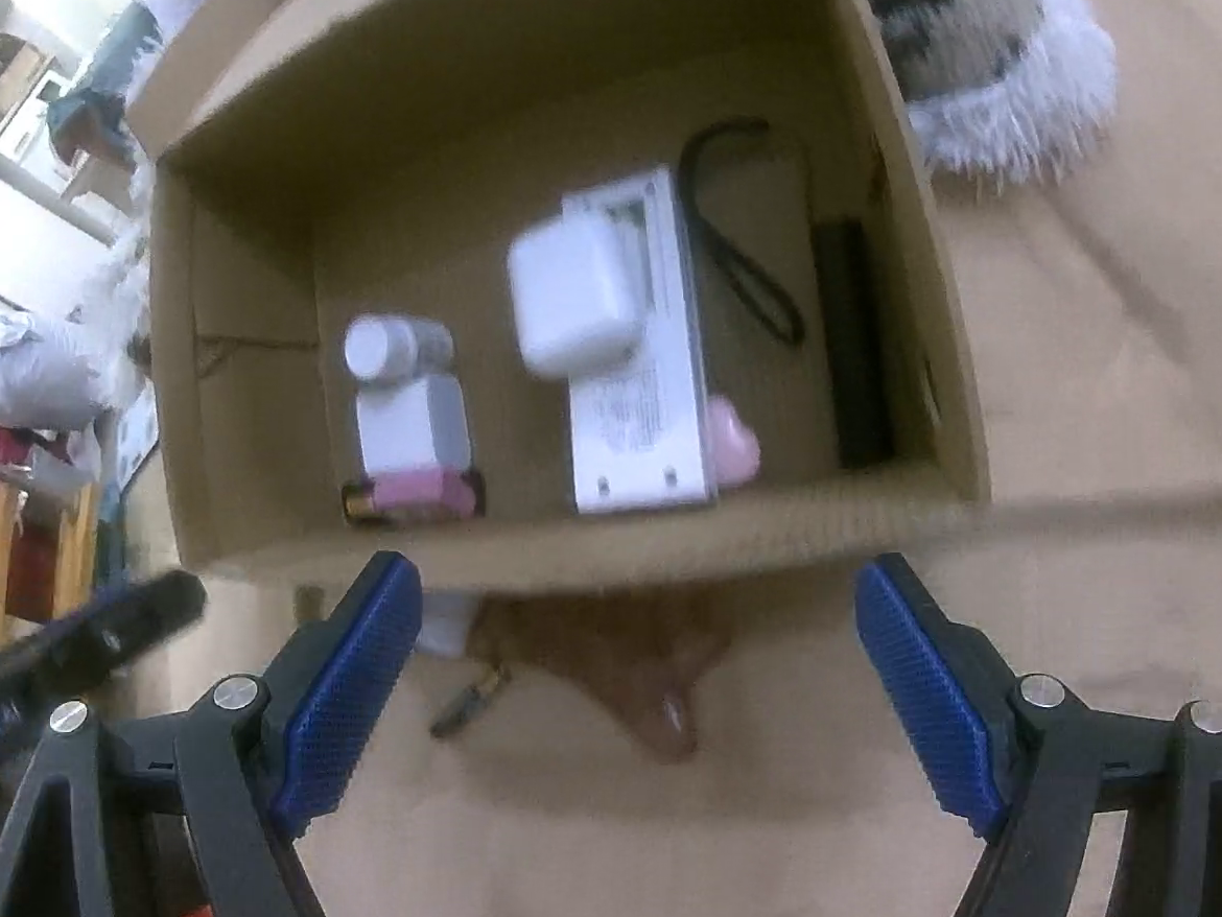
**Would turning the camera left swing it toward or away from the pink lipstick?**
toward

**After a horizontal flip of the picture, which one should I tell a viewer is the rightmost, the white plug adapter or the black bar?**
the white plug adapter

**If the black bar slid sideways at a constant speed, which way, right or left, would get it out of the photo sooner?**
right

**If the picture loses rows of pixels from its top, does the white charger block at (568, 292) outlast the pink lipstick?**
no

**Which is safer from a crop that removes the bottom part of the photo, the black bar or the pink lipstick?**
the black bar

